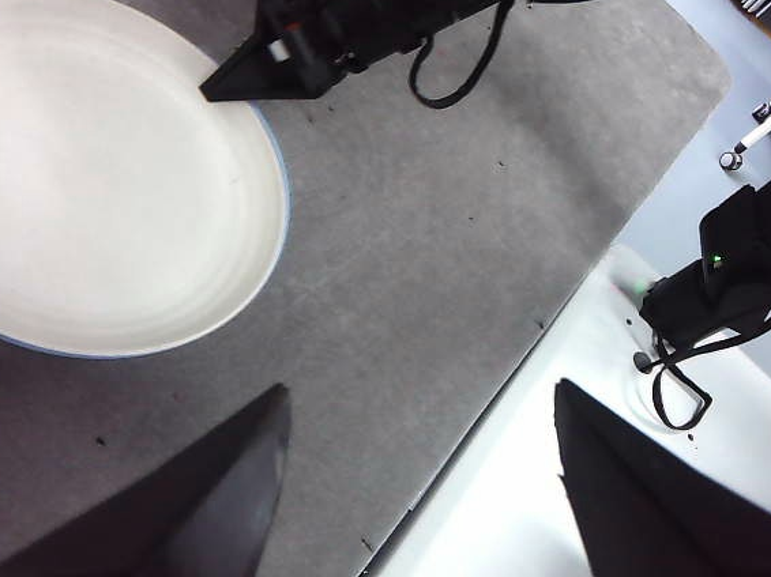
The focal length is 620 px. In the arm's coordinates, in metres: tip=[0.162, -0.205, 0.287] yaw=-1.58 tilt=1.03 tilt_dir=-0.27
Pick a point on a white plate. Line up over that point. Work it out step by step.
White plate: at (102, 181)
Going straight down, the gripper lands: below the image
Gap right in the image ≈ -0.108 m
Gap up in the image ≈ 0.177 m
Image right, in the arm's axes = (cos(yaw), sin(yaw)) = (cos(-1.58), sin(-1.58)) = (-0.009, -1.000)
Image up, in the arm's axes = (-sin(yaw), cos(yaw)) = (1.000, -0.009)
Move = gap right × image right + gap up × image up = -0.108 × (-0.009, -1.000) + 0.177 × (1.000, -0.009) = (0.178, 0.106) m
New position = tip + move = (0.162, -0.205) + (0.178, 0.106) = (0.340, -0.099) m
Distance to move = √(0.178² + 0.106²) = 0.207 m
Lined up before moving (within 0.02 m)? 0.207 ≥ 0.02, so no
